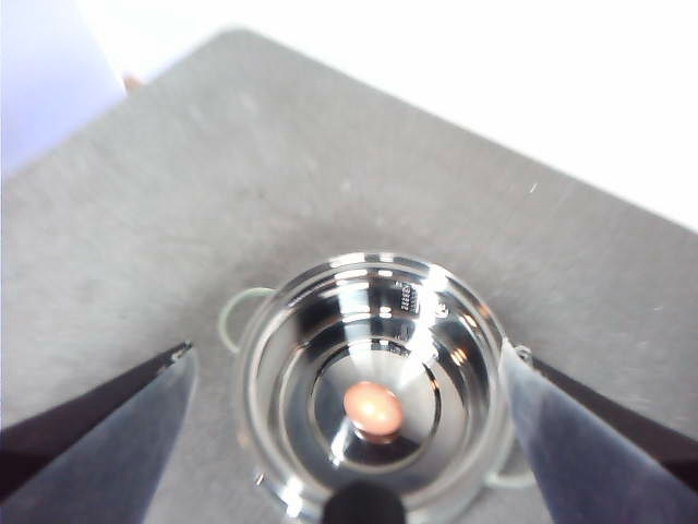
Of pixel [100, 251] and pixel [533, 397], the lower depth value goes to pixel [533, 397].
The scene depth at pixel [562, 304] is 22.6 inches.
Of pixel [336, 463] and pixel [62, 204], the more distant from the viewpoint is pixel [62, 204].
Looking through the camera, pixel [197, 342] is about 22.6 inches away.
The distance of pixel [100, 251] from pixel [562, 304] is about 22.9 inches.
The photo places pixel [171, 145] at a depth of 29.3 inches.
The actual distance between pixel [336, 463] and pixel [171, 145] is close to 21.1 inches.
